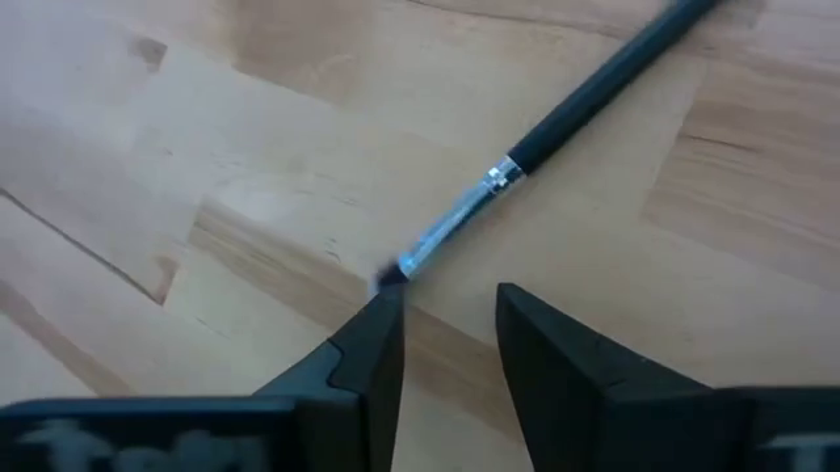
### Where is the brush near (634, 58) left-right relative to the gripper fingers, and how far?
The side-to-side move that centers the gripper on the brush near (634, 58) is 4.1cm to the right.

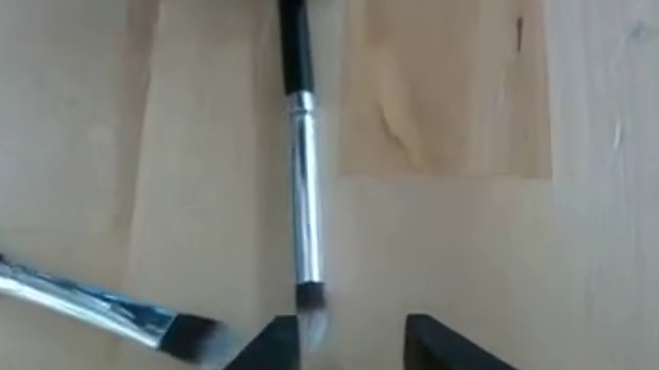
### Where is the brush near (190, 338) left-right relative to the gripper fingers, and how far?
The side-to-side move that centers the gripper on the brush near (190, 338) is 3.2cm to the left.

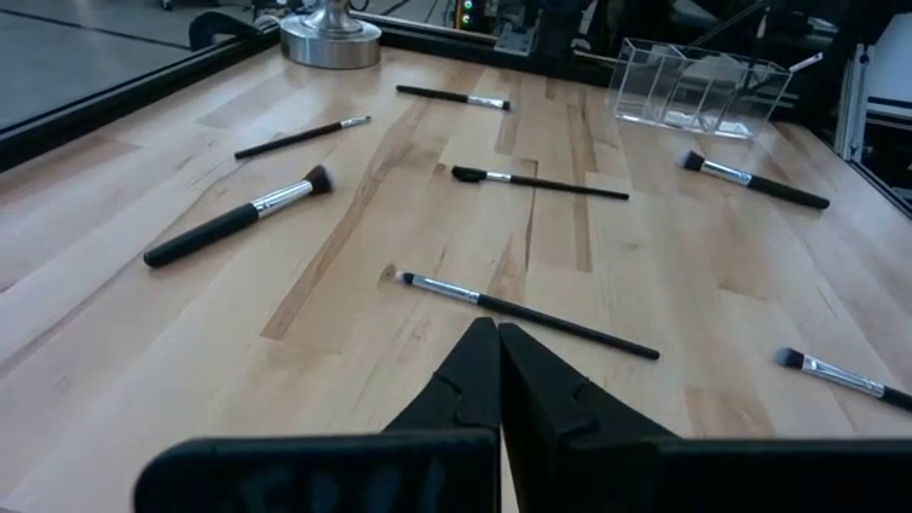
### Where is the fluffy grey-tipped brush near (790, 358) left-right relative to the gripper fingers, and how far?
The side-to-side move that centers the gripper on the fluffy grey-tipped brush near (790, 358) is 17.1cm to the right.

